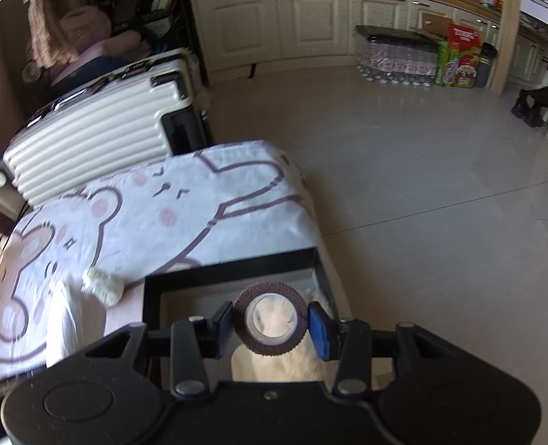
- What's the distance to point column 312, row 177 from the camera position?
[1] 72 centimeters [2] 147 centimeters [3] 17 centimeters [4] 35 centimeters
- 1
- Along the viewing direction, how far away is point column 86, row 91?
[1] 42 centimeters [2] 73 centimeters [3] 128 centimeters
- 1
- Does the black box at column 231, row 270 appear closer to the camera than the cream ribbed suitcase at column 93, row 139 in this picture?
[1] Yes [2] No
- 1
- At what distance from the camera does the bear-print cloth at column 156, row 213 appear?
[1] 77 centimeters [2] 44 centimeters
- 2
